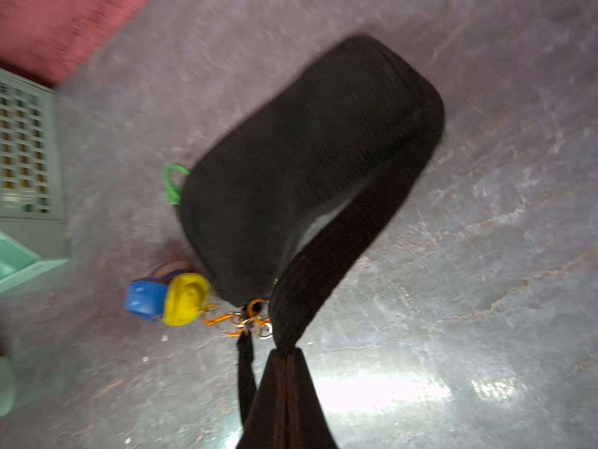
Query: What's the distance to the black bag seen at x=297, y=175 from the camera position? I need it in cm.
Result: 23.8
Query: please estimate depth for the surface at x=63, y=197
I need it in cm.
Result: 43.0
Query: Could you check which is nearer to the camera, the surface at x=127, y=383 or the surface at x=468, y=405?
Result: surface at x=468, y=405
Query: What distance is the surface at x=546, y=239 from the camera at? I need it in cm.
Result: 20.2
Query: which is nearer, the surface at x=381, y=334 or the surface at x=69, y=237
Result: surface at x=381, y=334
